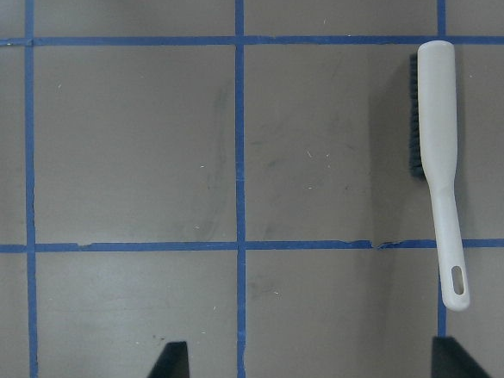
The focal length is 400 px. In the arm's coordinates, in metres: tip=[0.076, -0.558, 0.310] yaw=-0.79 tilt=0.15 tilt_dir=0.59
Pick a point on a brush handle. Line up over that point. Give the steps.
Brush handle: pixel (435, 54)
Where the gripper would land: (283, 264)
Offset right in the picture: about 0.159 m
Offset up in the picture: about 0.219 m
Picture right, in the arm's axes = (cos(yaw), sin(yaw)) = (cos(-0.79), sin(-0.79)) = (0.704, -0.710)
Picture up, in the arm's axes = (-sin(yaw), cos(yaw)) = (0.710, 0.704)
Move = offset right * picture right + offset up * picture up = 0.159 * (0.704, -0.710) + 0.219 * (0.710, 0.704) = (0.267, 0.041) m
Goal = tip + move = (0.076, -0.558) + (0.267, 0.041) = (0.343, -0.517) m
Length of the move = sqrt(0.267^2 + 0.041^2) = 0.270 m
Lined up already (within 0.02 m)? 0.270 >= 0.02, so no
